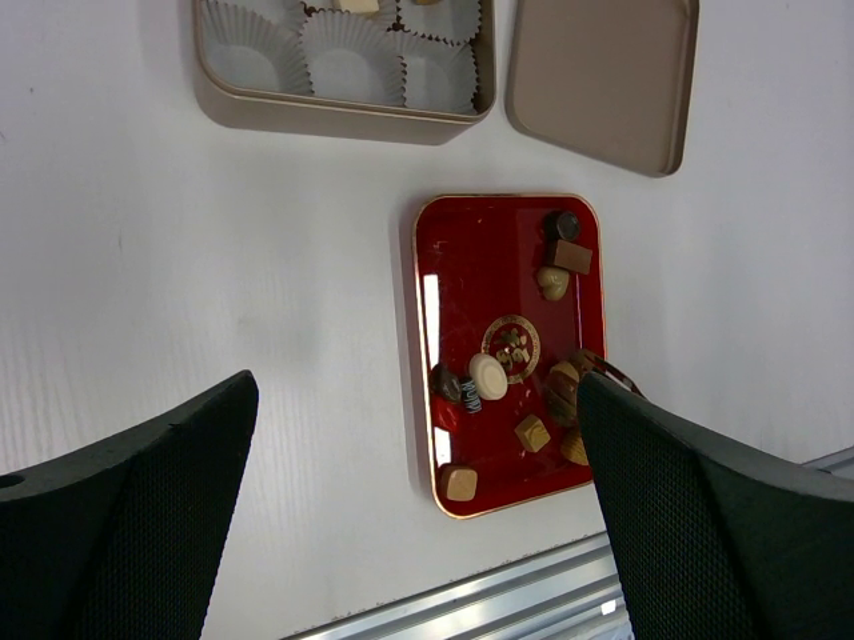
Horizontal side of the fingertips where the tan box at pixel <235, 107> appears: left
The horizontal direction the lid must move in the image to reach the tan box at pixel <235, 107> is left.
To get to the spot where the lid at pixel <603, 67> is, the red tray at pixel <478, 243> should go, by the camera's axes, 11.4 cm right, 16.1 cm up and 4.7 cm forward.
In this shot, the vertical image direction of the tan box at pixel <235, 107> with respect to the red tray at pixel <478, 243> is up.
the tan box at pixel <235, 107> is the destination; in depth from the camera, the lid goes closer
